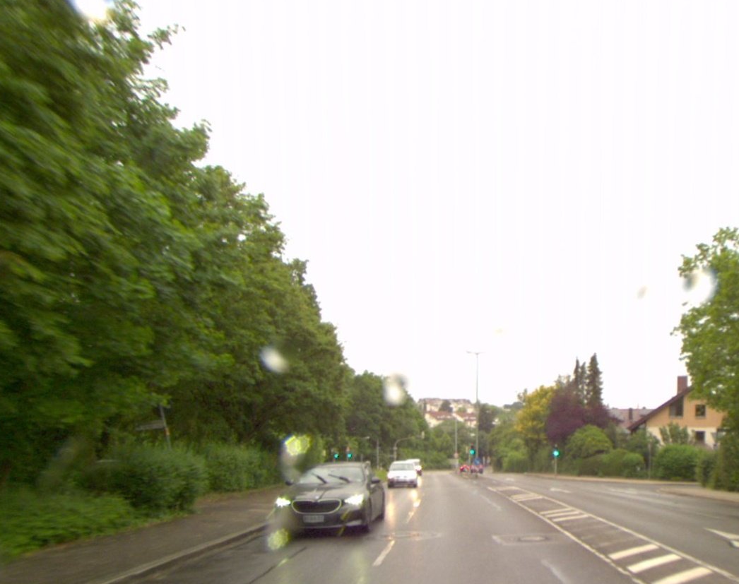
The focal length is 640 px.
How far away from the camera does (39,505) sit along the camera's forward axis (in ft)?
38.3

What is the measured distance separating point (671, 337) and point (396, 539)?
28621mm

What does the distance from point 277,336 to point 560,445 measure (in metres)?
46.0

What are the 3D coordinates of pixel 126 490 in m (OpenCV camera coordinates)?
(-5.31, 4.45, 14.86)

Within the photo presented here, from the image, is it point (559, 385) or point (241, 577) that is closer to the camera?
point (241, 577)

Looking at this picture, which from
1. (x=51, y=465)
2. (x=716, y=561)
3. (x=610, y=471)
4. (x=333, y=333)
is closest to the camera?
(x=716, y=561)

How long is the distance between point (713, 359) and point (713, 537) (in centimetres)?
1426

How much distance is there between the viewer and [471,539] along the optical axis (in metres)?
11.9

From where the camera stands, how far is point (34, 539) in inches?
412

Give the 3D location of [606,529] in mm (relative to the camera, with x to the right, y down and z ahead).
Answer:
(5114, 4975, 12569)

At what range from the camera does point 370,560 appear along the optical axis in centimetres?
995

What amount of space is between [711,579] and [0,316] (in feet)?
31.4

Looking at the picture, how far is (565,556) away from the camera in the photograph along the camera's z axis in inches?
367

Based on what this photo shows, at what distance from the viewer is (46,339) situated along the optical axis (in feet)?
30.8

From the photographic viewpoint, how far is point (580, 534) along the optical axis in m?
12.0

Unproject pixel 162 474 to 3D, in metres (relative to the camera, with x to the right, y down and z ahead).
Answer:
(-4.59, 4.15, 15.06)

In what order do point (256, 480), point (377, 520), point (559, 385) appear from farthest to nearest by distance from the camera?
point (559, 385)
point (256, 480)
point (377, 520)

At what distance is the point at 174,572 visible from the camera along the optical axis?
9940 mm

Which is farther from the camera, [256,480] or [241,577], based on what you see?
[256,480]

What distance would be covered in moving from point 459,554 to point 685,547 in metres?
4.10

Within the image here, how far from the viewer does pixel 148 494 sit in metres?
14.8

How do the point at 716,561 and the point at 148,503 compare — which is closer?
the point at 716,561

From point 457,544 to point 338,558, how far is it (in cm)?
231
